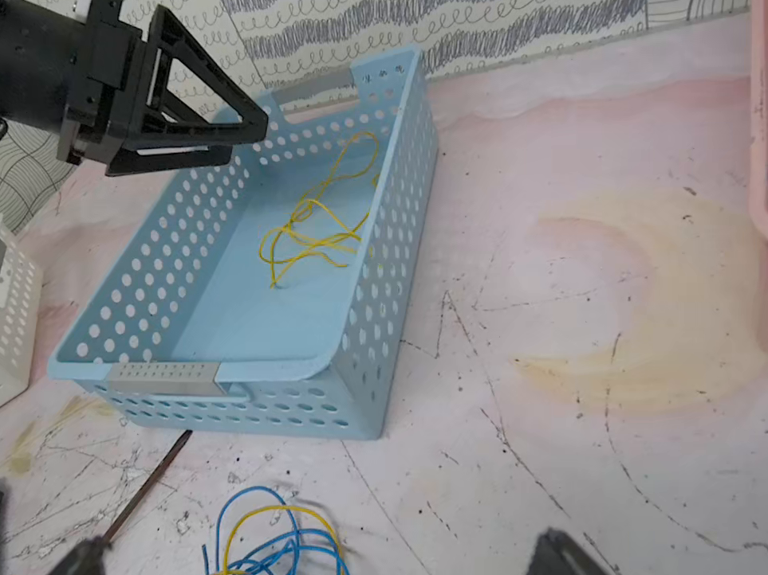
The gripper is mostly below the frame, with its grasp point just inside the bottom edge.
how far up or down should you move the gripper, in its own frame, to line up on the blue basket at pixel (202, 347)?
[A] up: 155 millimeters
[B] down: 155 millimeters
B

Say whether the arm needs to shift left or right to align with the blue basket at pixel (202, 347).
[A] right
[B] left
B

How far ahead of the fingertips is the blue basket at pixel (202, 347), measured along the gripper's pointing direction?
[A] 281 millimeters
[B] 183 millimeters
A

